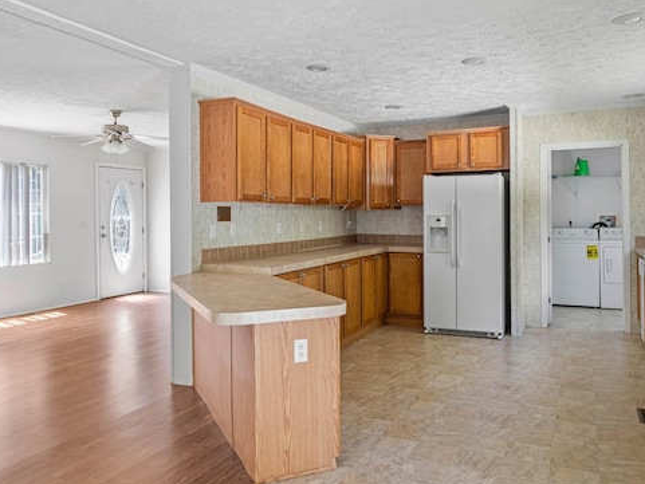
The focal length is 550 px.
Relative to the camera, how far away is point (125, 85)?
15.8ft

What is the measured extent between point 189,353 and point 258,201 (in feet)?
4.30

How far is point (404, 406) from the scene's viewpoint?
12.1ft

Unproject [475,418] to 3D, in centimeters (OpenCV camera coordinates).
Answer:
(96, 111, 346)

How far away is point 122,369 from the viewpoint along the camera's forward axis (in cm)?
469

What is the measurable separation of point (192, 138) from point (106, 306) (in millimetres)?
4494

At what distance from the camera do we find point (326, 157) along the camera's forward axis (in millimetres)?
5656

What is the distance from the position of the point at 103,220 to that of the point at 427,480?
23.0 ft

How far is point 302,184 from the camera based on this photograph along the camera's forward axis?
17.1ft

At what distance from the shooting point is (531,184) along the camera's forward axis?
6173mm

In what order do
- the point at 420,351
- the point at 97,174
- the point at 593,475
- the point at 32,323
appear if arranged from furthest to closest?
1. the point at 97,174
2. the point at 32,323
3. the point at 420,351
4. the point at 593,475

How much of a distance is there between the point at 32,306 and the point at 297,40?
577 centimetres

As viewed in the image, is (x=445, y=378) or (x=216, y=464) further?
(x=445, y=378)

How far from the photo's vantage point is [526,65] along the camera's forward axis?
4.20 m

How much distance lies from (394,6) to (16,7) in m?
2.06

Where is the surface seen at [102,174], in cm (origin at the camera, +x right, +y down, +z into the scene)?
(-334, -102, 833)

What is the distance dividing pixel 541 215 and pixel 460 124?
143 centimetres

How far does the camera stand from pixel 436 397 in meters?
3.86

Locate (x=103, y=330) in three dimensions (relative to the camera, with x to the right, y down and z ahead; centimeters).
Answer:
(-247, 100, 625)

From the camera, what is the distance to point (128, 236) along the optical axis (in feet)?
29.1

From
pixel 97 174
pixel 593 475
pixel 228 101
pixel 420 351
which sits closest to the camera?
pixel 593 475

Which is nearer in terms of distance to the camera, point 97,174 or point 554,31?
point 554,31

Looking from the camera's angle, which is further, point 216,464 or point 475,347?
point 475,347
